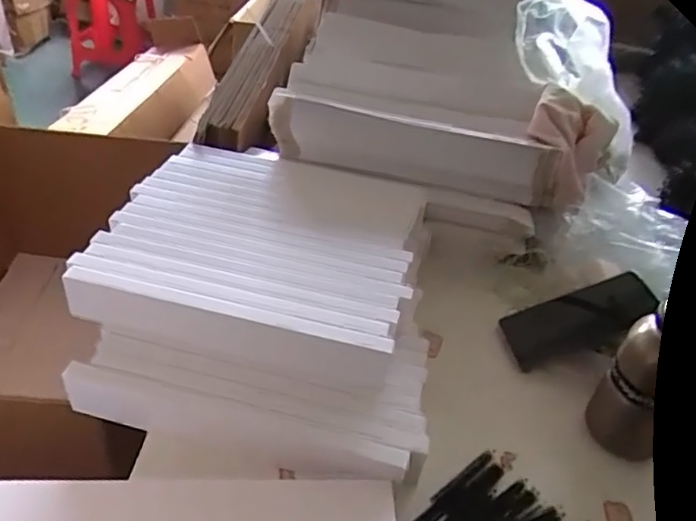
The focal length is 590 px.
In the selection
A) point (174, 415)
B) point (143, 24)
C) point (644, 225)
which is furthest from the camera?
point (143, 24)

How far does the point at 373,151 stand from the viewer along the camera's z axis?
72.1cm

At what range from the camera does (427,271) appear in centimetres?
74.8

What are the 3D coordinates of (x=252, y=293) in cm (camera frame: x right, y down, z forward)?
(-8.9, 3.1, 54.6)

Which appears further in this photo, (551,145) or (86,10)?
(86,10)

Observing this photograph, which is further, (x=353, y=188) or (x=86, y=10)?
(x=86, y=10)

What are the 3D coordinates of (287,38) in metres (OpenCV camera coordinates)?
(-0.106, -0.390, 1.034)

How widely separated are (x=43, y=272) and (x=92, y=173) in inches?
9.47

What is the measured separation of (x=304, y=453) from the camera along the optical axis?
501 millimetres

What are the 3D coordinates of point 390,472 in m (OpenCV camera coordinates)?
(0.035, 0.174, 0.483)

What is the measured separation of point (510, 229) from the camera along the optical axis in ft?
2.316

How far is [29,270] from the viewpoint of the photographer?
3.844ft

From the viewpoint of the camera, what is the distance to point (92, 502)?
464mm

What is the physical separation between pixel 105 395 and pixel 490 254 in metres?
0.473

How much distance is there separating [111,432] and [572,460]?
0.474m

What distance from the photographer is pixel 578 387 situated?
60.3cm

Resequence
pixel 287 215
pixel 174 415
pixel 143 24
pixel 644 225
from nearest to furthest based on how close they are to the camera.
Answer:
1. pixel 174 415
2. pixel 287 215
3. pixel 644 225
4. pixel 143 24

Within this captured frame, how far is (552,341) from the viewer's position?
636mm

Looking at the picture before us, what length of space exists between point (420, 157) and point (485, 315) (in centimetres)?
20.5

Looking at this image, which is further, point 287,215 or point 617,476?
point 287,215

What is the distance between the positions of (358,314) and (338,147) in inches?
10.84

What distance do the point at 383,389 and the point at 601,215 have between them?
391 millimetres

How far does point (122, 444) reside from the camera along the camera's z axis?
0.631m
